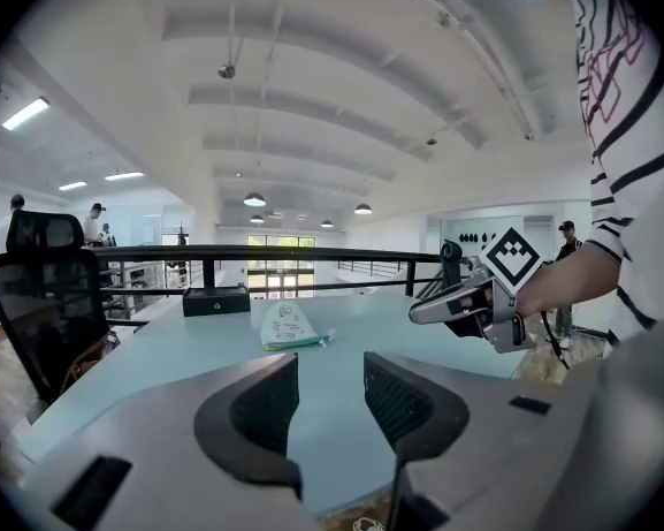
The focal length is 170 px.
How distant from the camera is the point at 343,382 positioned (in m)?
0.294

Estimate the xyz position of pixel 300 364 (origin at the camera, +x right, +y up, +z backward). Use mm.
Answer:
(-68, -216, -345)

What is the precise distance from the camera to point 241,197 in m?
5.643

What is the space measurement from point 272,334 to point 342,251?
0.742m

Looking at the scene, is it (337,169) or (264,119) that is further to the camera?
(337,169)

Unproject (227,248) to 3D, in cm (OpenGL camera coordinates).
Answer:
(-52.7, 8.8, -80.2)

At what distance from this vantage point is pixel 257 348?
390 millimetres

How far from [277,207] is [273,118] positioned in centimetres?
371.8

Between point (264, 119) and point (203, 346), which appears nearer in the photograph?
point (203, 346)

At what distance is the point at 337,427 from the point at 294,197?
264.23 inches

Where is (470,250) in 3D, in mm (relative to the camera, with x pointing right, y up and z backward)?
(4575, 515, -4862)

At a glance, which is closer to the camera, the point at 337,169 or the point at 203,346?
the point at 203,346

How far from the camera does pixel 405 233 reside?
554.3cm

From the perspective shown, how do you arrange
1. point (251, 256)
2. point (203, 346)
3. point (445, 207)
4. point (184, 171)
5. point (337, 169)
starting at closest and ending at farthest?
1. point (203, 346)
2. point (251, 256)
3. point (184, 171)
4. point (445, 207)
5. point (337, 169)

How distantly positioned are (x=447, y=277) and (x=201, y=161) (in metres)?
5.368

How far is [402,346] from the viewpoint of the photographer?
0.425 m

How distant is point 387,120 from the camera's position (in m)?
3.023

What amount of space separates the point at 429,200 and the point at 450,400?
5591mm

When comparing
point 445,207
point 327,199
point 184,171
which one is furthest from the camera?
point 327,199

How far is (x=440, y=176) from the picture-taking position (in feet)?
13.247

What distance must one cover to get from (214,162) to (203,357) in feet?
17.939

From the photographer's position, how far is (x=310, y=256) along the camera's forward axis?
99.3 centimetres

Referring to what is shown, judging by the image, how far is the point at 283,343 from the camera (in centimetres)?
40.3
